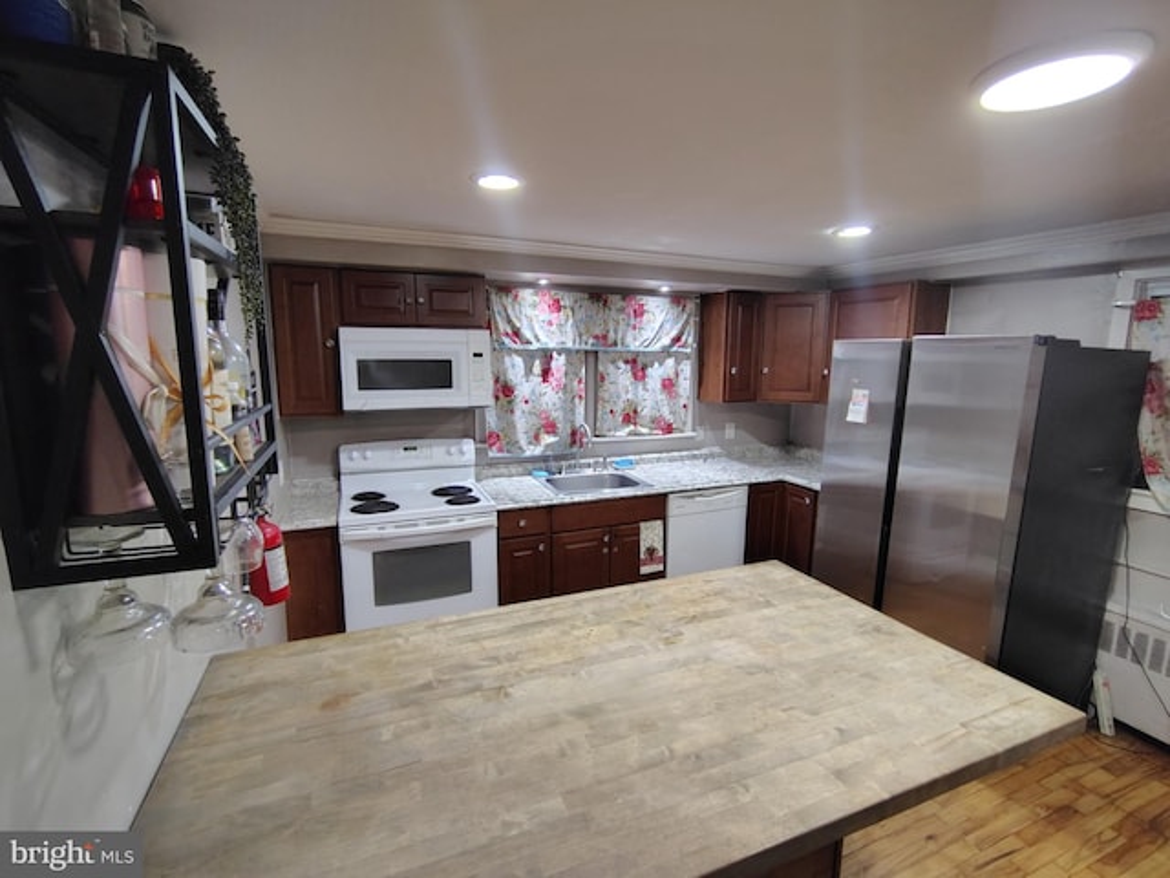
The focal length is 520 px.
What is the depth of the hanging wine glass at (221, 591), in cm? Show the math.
Opposite edges: (259, 530), (180, 651)
True size ≈ 21.7 cm
Apparent size = √((259 - 180)² + (651 - 530)²) = 145 px
Depth = focal length × true size / apparent size = 520 × 21.7 / 145 = 77.8 cm
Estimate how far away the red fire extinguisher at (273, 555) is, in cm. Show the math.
Opposite edges: (267, 515), (267, 606)
True size ≈ 20.0 cm
Apparent size = 606 - 515 = 91 px
Depth = focal length × true size / apparent size = 520 × 20.0 / 91 = 114.3 cm
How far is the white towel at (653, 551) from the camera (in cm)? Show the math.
Opposite edges: (651, 520), (651, 575)
True size ≈ 33.1 cm
Apparent size = 575 - 520 = 55 px
Depth = focal length × true size / apparent size = 520 × 33.1 / 55 = 312.9 cm
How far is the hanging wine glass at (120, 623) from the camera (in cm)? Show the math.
Opposite edges: (71, 631), (168, 631)
True size ≈ 12.6 cm
Apparent size = 168 - 71 = 97 px
Depth = focal length × true size / apparent size = 520 × 12.6 / 97 = 67.5 cm
